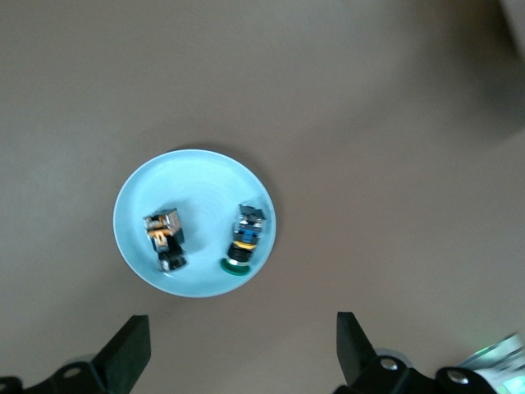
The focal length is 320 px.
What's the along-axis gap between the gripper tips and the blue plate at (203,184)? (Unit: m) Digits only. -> 0.215
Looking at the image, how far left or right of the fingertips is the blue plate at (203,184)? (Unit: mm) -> left 63
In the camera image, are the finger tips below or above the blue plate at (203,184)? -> below
